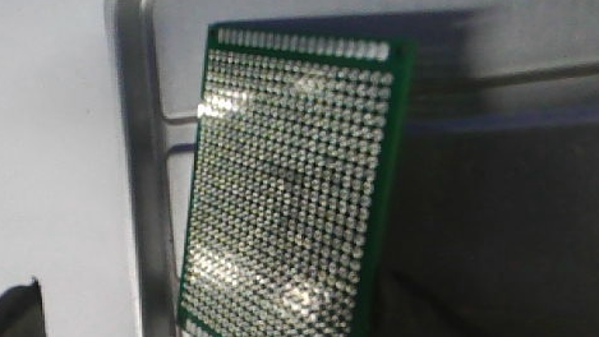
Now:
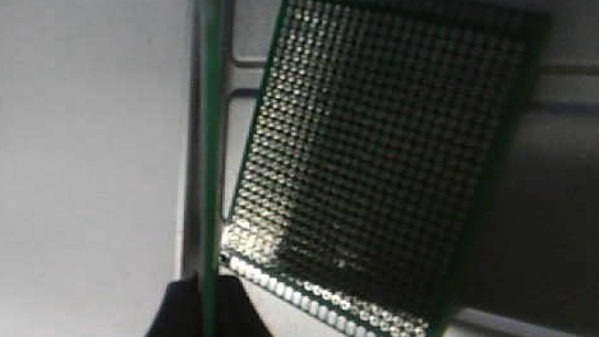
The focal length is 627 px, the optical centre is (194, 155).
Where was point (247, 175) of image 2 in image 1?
[192, 232]
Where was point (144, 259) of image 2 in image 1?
[110, 332]
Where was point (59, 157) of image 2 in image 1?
[18, 238]
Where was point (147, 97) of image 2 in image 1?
[91, 166]
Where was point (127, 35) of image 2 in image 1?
[64, 107]
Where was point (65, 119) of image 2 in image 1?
[19, 199]
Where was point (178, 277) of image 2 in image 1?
out of view
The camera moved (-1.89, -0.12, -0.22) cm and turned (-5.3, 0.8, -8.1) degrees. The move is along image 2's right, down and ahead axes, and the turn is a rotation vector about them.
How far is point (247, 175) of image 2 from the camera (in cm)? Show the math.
In image 1: (192, 232)
Lens distortion: small
Without the rotation = (192, 232) rotated by (5.3, -0.8, 8.1) degrees = (177, 172)
Parallax in x = 177 - 247 = -70 px
Pixels from centre = 177 - 194 = -17 px
Depth = (focal length * move right - pixels from centre * move ahead) / parallax = (627 * (-1.89) - (-17) * (-0.22)) / (-70) = (-1185.03 - 3.74) / (-70) = -1188.77 / (-70) = 17.0 cm
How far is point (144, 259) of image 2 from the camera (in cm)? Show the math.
In image 1: (110, 332)
Lens distortion: small
Without the rotation = (110, 332) rotated by (5.3, -0.8, 8.1) degrees = (83, 257)
Parallax in x = 83 - 144 = -61 px
Pixels from centre = 83 - 194 = -111 px
Depth = (focal length * move right - pixels from centre * move ahead) / parallax = (627 * (-1.89) - (-111) * (-0.22)) / (-61) = (-1185.03 - 24.42) / (-61) = -1209.45 / (-61) = 19.8 cm
